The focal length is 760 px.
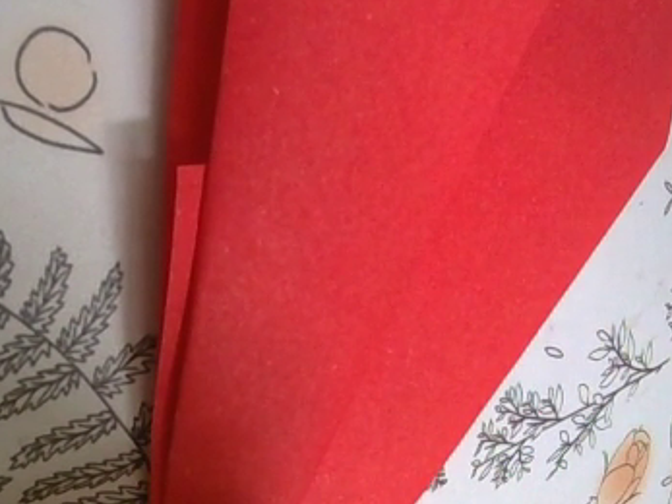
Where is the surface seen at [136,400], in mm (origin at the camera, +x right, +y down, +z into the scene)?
(-21, 16, 77)

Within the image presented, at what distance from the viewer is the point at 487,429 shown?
0.397 feet

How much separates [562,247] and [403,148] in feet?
0.146

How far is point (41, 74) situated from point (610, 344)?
112mm

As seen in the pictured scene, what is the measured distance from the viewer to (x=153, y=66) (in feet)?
0.237

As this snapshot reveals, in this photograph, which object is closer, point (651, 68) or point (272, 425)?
point (272, 425)

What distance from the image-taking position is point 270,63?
0.263 feet

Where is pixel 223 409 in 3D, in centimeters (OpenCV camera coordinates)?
(-1.3, 1.8, 8.3)

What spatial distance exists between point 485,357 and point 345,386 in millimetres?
30

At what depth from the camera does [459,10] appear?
3.83 inches

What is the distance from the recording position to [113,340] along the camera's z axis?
0.074 meters

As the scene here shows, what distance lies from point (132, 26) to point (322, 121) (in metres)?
0.024

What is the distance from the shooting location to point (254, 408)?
86mm

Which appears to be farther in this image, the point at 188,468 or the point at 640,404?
the point at 640,404

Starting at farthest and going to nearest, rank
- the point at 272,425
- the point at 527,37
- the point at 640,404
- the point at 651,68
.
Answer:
the point at 640,404 > the point at 651,68 > the point at 527,37 > the point at 272,425

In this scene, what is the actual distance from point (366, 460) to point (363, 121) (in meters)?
0.046

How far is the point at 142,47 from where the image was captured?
7.1 centimetres

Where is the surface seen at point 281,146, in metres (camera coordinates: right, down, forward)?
(-0.006, -0.011, 0.082)

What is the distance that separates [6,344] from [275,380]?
3.2 cm

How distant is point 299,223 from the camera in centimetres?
8.5

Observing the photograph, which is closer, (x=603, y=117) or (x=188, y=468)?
(x=188, y=468)

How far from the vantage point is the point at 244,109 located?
0.079 metres

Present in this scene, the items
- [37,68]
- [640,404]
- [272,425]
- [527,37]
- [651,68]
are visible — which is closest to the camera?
[37,68]
